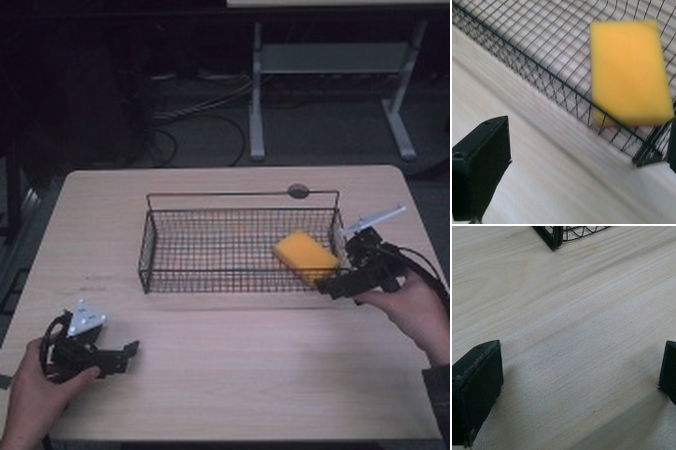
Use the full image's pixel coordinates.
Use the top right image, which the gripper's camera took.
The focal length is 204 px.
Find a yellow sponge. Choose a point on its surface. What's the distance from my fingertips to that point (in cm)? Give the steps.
Where the fingertips would meet: at (584, 123), depth ≈ 11.2 cm
Yellow sponge: at (631, 73), depth ≈ 18.8 cm
Forward = object depth - fingertip depth = 18.8 - 11.2 = 7.6 cm
Right of the fingertips ≈ 5.0 cm
Down from the fingertips ≈ -4.2 cm
Straight-line distance = √(forward² + right² + down²) = √(7.6² + 5.0² + (-4.2)²) = 10.0 cm
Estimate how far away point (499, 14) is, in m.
0.264
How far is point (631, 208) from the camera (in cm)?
18.4
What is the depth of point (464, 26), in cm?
26.2
